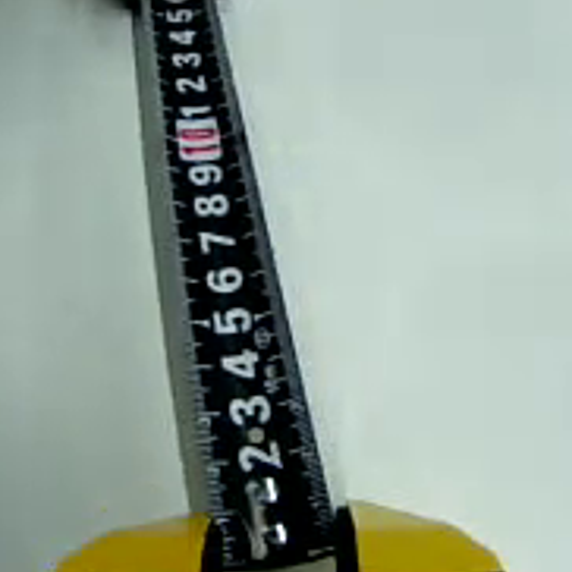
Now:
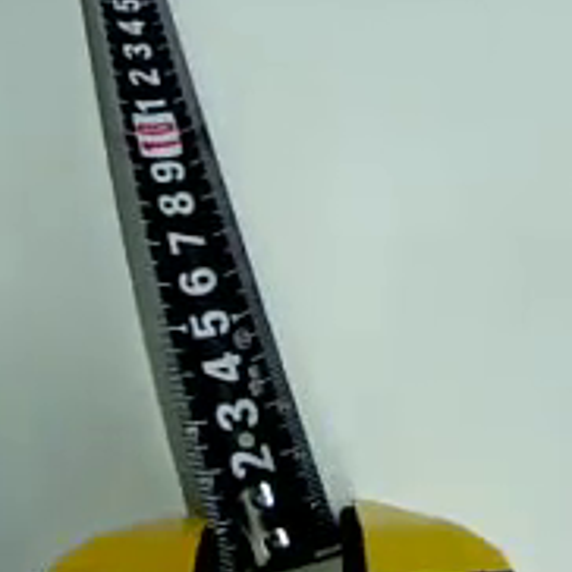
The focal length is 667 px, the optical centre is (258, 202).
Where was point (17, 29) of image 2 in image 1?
[74, 179]
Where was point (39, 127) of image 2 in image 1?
[96, 319]
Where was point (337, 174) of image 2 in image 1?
[443, 424]
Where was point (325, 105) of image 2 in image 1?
[435, 332]
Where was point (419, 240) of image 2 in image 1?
[524, 506]
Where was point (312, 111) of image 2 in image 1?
[420, 340]
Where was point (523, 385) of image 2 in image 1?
out of view
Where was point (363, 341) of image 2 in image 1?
out of view
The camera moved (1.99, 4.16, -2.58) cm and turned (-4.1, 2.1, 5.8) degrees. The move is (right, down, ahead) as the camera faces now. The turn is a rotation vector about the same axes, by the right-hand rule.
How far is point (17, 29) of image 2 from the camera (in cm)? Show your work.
Same point in image 1: (74, 179)
Lens distortion: too large to triangulate
Estimated depth: about 19.8 cm
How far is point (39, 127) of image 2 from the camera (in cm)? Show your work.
Same point in image 1: (96, 319)
Lens distortion: too large to triangulate
Estimated depth: about 17.8 cm
